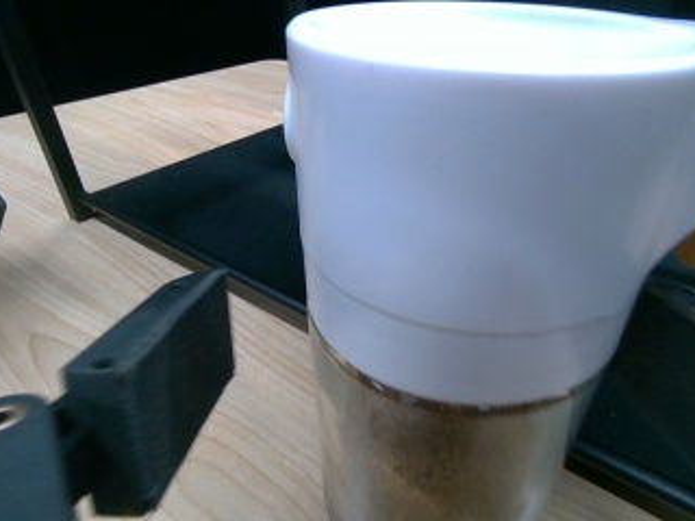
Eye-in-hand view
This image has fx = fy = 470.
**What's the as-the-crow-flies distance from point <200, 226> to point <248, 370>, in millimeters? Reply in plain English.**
The vector from point <200, 226> to point <248, 370> has a length of 64 mm.

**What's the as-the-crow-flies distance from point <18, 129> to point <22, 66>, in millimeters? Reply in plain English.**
The vector from point <18, 129> to point <22, 66> has a length of 152 mm.

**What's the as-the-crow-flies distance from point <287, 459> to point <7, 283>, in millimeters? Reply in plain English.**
The vector from point <287, 459> to point <7, 283> has a length of 114 mm.

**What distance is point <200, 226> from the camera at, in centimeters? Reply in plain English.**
The estimated depth of point <200, 226> from the camera is 16.5 cm.

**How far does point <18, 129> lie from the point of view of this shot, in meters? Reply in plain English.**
The range from the camera to point <18, 129> is 0.281 m.

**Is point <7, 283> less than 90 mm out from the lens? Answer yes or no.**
No

